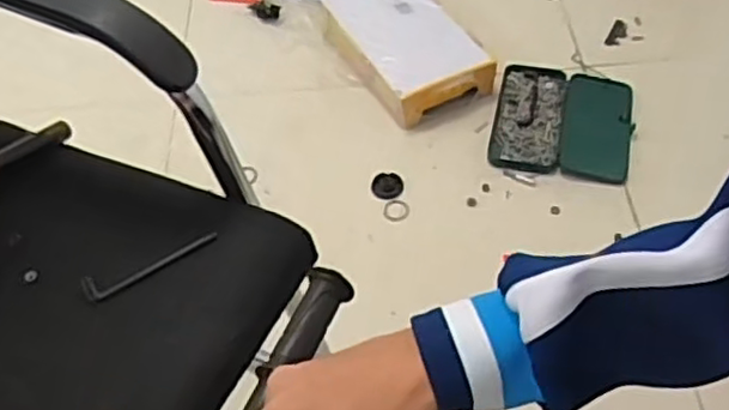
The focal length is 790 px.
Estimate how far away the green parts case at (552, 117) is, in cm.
144.6
